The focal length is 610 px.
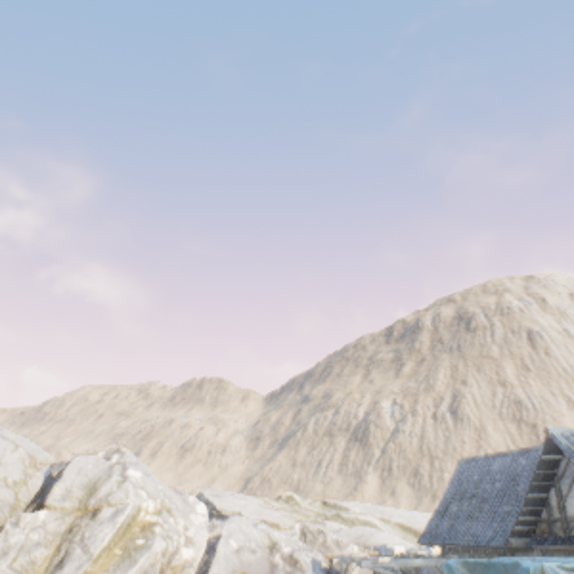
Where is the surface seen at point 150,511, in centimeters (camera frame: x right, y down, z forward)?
(-572, 915, 2593)

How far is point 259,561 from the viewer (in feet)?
89.6

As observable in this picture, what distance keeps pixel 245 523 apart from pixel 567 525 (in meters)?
14.8

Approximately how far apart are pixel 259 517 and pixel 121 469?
1320 cm

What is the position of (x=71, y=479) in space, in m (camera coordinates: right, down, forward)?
(-9.09, 7.94, 26.09)

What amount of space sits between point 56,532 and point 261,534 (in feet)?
30.6

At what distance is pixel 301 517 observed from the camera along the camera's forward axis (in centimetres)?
3868

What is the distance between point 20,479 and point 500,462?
64.4ft

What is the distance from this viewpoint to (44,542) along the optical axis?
76.3 feet

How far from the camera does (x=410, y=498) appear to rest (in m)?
75.4

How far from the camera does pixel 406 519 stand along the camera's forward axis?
40820 mm

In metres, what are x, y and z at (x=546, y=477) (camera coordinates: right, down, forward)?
(7.63, 5.55, 19.01)

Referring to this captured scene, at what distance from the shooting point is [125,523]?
24131mm

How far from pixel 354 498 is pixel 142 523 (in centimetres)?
5665

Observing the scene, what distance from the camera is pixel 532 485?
745 inches

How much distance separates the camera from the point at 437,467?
78436 millimetres

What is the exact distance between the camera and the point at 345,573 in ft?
75.6
